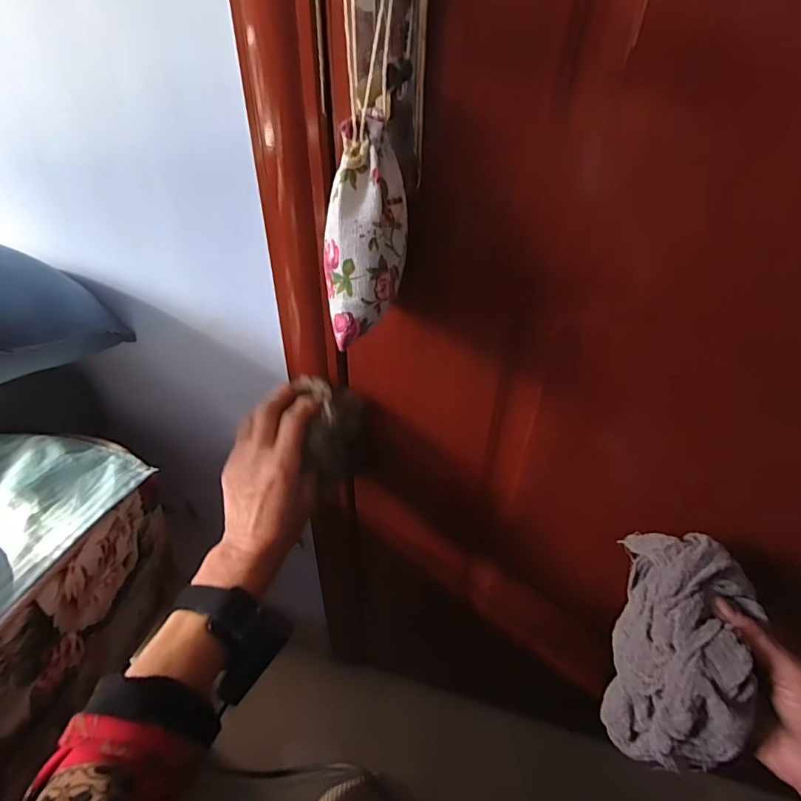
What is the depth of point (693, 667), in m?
0.33
